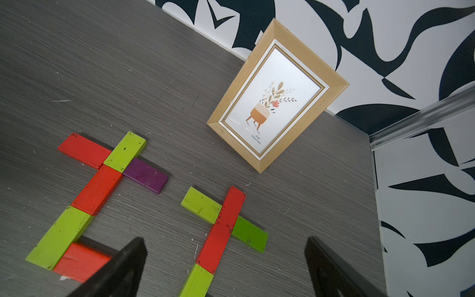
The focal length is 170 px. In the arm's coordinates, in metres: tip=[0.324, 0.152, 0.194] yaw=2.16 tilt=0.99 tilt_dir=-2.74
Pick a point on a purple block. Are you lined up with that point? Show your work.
Purple block: at (139, 171)
Spot straight below the gripper: (195, 246)
Offset right in the picture: about -0.097 m
Offset up in the picture: about 0.091 m
Picture right, in the arm's axes = (cos(yaw), sin(yaw)) = (cos(2.16), sin(2.16)) = (-0.556, 0.831)
Picture up, in the arm's axes = (-sin(yaw), cos(yaw)) = (-0.831, -0.556)
Move = offset right * picture right + offset up * picture up = -0.097 * (-0.556, 0.831) + 0.091 * (-0.831, -0.556) = (-0.022, -0.131) m
Goal = tip + move = (0.324, 0.152) + (-0.022, -0.131) = (0.302, 0.021) m
Distance to move = sqrt((-0.022)^2 + (-0.131)^2) = 0.133 m
Lined up (within 0.02 m)? 0.133 >= 0.02, so no
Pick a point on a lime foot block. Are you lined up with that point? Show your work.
Lime foot block: at (68, 228)
Spot straight below the gripper: (195, 246)
Offset right in the picture: about -0.158 m
Offset up in the picture: about 0.015 m
Picture right, in the arm's axes = (cos(yaw), sin(yaw)) = (cos(2.16), sin(2.16)) = (-0.556, 0.831)
Picture up, in the arm's axes = (-sin(yaw), cos(yaw)) = (-0.831, -0.556)
Move = offset right * picture right + offset up * picture up = -0.158 * (-0.556, 0.831) + 0.015 * (-0.831, -0.556) = (0.075, -0.140) m
Goal = tip + move = (0.324, 0.152) + (0.075, -0.140) = (0.399, 0.012) m
Distance to move = sqrt(0.075^2 + (-0.140)^2) = 0.159 m
Lined up (within 0.02 m)? 0.159 >= 0.02, so no
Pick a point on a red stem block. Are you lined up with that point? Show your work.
Red stem block: at (81, 261)
Spot straight below the gripper: (195, 246)
Offset right in the picture: about -0.133 m
Offset up in the picture: about -0.017 m
Picture right, in the arm's axes = (cos(yaw), sin(yaw)) = (cos(2.16), sin(2.16)) = (-0.556, 0.831)
Picture up, in the arm's axes = (-sin(yaw), cos(yaw)) = (-0.831, -0.556)
Move = offset right * picture right + offset up * picture up = -0.133 * (-0.556, 0.831) + (-0.017) * (-0.831, -0.556) = (0.088, -0.101) m
Goal = tip + move = (0.324, 0.152) + (0.088, -0.101) = (0.412, 0.051) m
Distance to move = sqrt(0.088^2 + (-0.101)^2) = 0.134 m
Lined up (within 0.02 m)? 0.134 >= 0.02, so no
